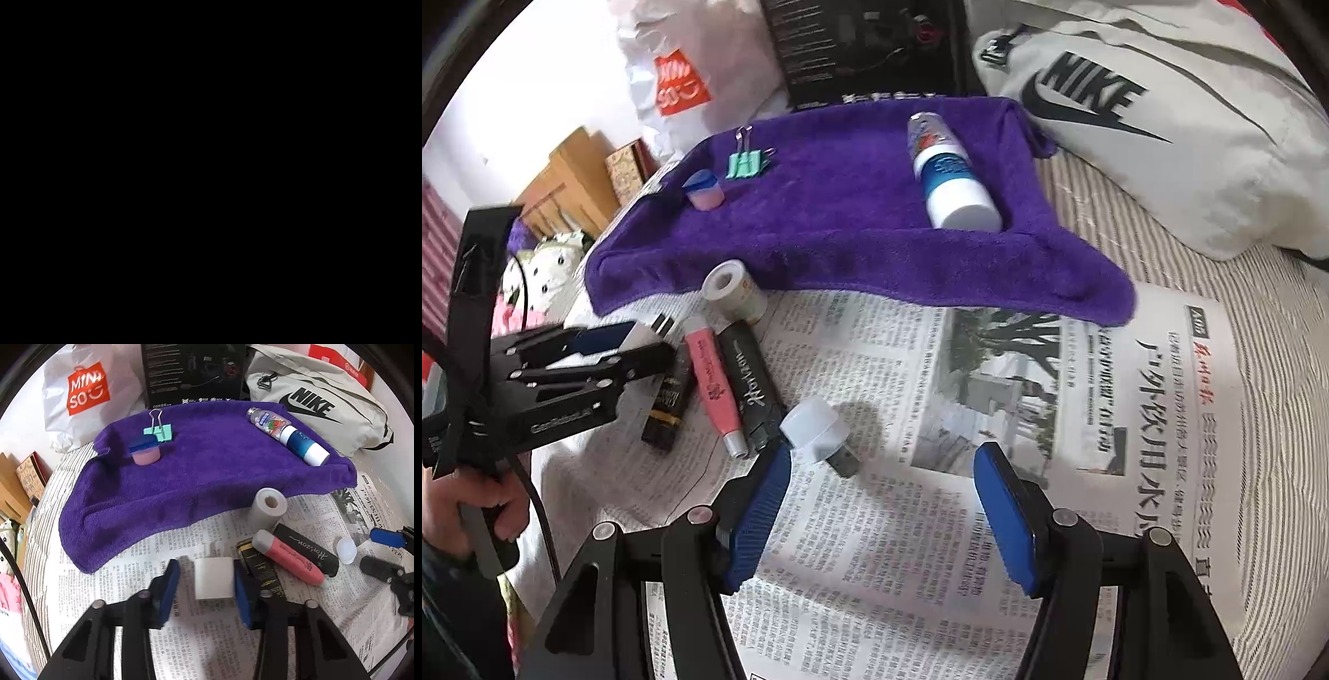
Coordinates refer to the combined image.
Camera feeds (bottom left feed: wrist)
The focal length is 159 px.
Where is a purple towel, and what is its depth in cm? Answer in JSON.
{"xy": [207, 468], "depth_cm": 17.4}
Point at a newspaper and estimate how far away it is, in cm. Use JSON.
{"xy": [145, 577], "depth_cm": 12.1}
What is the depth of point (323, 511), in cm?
15.2
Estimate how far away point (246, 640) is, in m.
0.093
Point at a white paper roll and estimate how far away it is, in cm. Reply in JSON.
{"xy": [269, 505], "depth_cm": 12.8}
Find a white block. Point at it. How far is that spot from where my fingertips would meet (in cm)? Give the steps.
Where the fingertips would meet: pixel (203, 564), depth ~ 13.1 cm
White block: pixel (214, 578), depth ~ 9.8 cm
Forward = object depth - fingertip depth = 9.8 - 13.1 = -3.3 cm
Right of the fingertips ~ 0.7 cm
Down from the fingertips ~ 0.1 cm
Distance = sqrt(forward**2 + right**2 + down**2) = sqrt((-3.3)**2 + 0.7**2 + 0.1**2) = 3.4 cm
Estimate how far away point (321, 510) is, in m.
0.152
